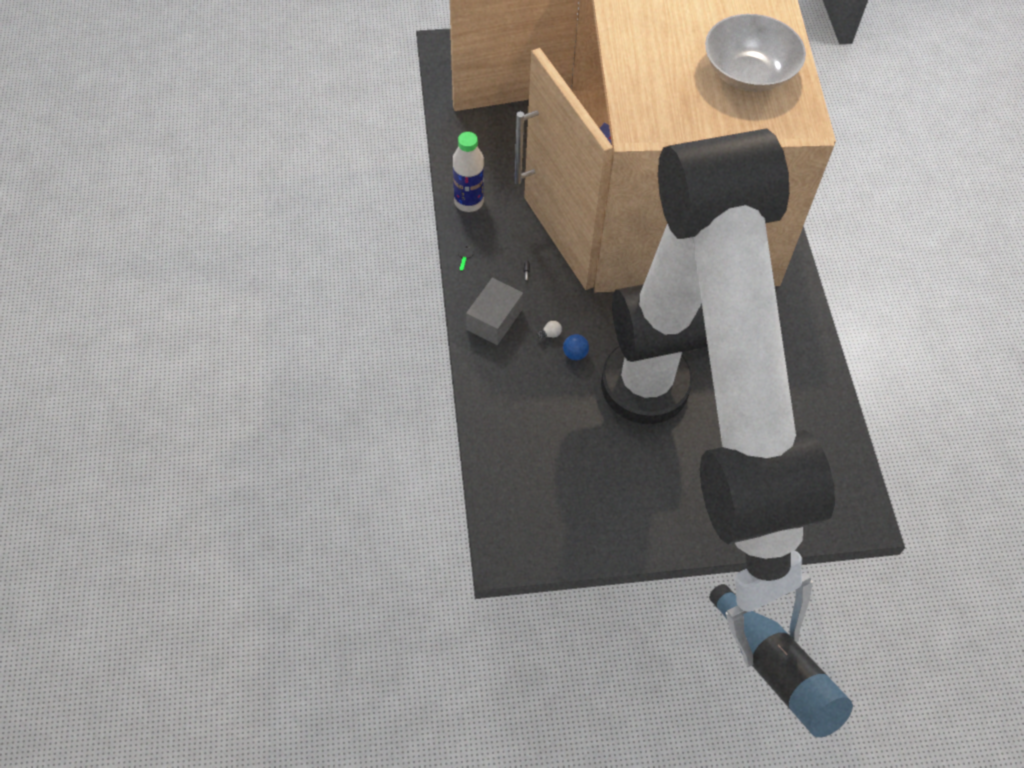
Operator: Where along the depth axis is the block at (494, 311), counting from the camera? In meters, please. No need to be exact.
Robot: 1.7
Operator: The block at (494, 311) is how far from the bulb at (550, 330)? In meters, please. No need to be exact.
Robot: 0.1
Operator: How much distance separates the camera from the bulb at (550, 330)? In meters, please. No need to be exact.
Robot: 1.7
